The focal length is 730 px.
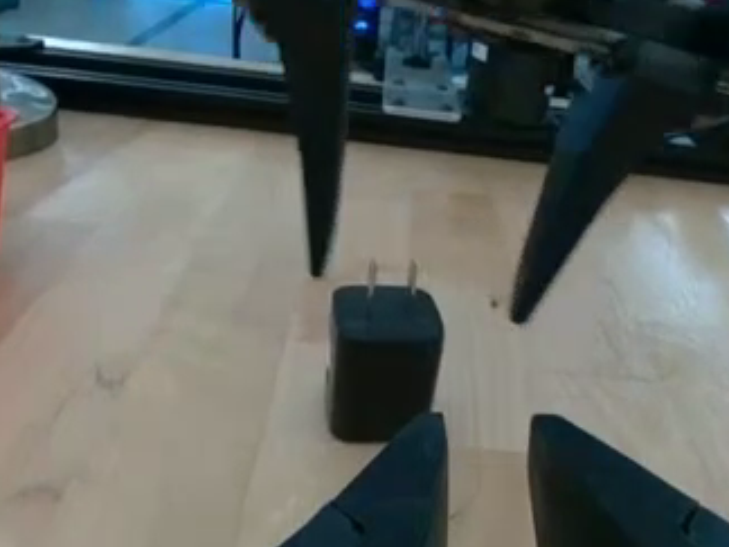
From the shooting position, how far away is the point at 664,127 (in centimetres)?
18.0

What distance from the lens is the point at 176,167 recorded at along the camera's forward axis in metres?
0.40

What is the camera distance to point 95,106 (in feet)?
1.56

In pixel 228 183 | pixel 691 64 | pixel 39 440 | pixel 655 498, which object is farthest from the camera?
pixel 228 183

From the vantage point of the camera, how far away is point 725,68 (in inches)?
6.84

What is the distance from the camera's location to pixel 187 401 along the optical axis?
0.764 ft

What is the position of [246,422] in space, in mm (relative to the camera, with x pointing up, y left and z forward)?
(-46, 36, 226)

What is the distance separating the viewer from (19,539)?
18.1 centimetres

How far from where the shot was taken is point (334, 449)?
218mm

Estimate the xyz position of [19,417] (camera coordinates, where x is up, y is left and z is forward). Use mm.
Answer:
(-43, 102, 220)

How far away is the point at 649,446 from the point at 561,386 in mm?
38

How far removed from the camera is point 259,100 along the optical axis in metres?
0.47

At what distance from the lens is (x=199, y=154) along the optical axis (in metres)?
0.43

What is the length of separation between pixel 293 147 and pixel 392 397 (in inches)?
10.63

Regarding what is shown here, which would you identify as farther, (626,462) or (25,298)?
(25,298)

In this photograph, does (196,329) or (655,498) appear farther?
(196,329)

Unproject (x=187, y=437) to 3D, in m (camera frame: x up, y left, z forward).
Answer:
(-0.049, 0.052, 0.218)

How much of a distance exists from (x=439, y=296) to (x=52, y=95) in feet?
0.87

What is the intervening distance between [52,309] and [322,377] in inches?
4.09

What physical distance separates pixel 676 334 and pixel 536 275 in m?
0.13

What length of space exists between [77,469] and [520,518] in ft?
0.41

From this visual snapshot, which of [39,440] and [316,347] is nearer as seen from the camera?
[39,440]

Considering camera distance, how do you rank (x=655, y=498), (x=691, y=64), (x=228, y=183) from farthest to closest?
(x=228, y=183) → (x=691, y=64) → (x=655, y=498)
